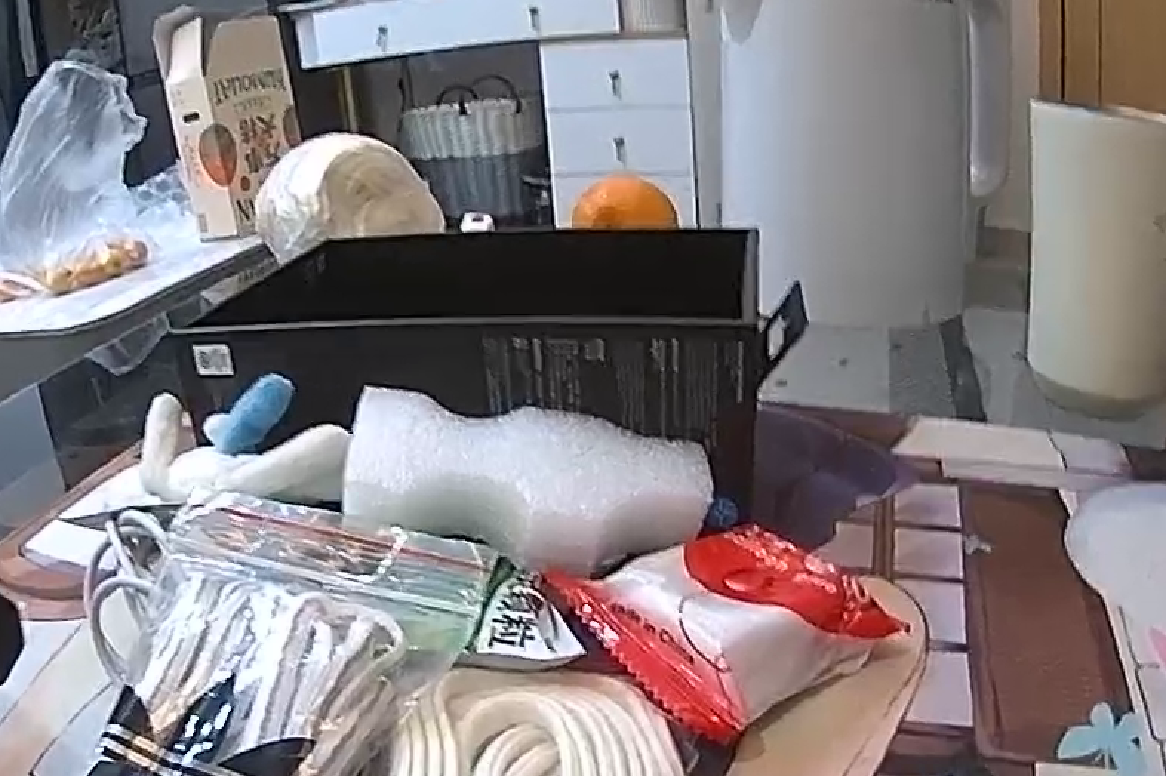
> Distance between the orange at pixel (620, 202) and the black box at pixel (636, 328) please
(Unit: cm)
approx. 31.7cm
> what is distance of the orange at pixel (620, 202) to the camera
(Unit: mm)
approx. 515mm
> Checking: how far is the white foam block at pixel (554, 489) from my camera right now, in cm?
approx. 22.0cm
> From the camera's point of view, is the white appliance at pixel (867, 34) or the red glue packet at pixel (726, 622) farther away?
the white appliance
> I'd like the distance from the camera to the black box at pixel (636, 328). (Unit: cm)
approx. 23.1cm
